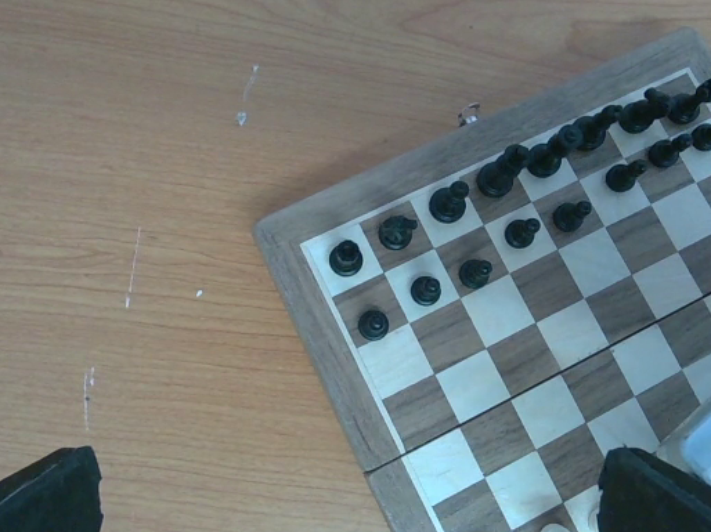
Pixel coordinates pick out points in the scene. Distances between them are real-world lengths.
Please give distance of the spot at (x=249, y=424) from the spot at (x=570, y=131). Use a full sentence. The distance separating the spot at (x=249, y=424) and the spot at (x=570, y=131) is roughly 228 mm.
Which has the lower depth value, the spot at (x=249, y=424) or the spot at (x=457, y=0)? Use a full sentence. When the spot at (x=249, y=424) and the spot at (x=457, y=0) are compared by distance to the camera, the closer is the spot at (x=249, y=424).
Distance of the spot at (x=518, y=285) relative to the spot at (x=307, y=324)? Use a full sentence. From the spot at (x=307, y=324) to the spot at (x=518, y=285) it is 114 mm.
Determine the distance from the spot at (x=642, y=86) to the spot at (x=457, y=0). Use a full sentence. The actual distance between the spot at (x=642, y=86) and the spot at (x=457, y=0) is close to 124 mm.
